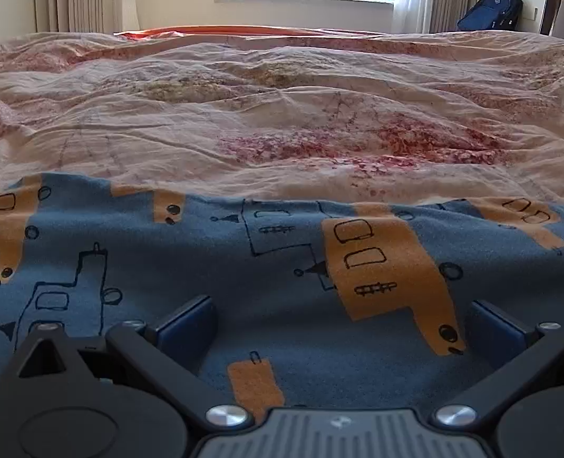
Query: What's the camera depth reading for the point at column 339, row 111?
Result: 335 millimeters.
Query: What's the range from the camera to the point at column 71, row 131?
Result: 284 millimeters.
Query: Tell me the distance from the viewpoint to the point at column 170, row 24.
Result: 2337 millimeters.
